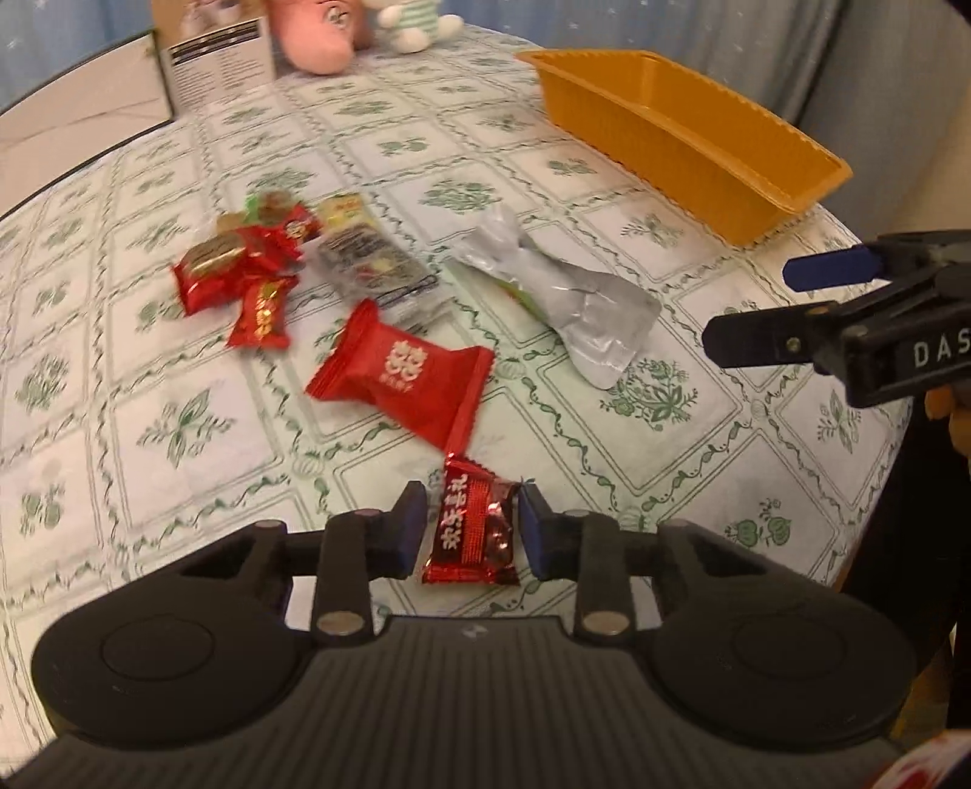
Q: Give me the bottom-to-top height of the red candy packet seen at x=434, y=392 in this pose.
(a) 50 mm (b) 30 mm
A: b
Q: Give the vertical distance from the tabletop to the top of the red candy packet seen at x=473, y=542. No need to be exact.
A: 20 mm.
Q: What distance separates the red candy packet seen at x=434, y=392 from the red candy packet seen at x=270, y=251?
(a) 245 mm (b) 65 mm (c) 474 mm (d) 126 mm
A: d
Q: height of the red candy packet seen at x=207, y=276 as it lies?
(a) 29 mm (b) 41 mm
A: a
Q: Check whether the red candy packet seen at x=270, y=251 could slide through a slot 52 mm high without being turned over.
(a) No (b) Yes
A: b
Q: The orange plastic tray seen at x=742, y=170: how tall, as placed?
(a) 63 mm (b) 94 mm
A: a
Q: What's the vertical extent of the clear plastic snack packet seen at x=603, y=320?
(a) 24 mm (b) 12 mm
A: a
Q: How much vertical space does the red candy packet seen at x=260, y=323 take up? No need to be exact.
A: 18 mm.
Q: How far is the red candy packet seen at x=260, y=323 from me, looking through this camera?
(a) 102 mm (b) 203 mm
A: b
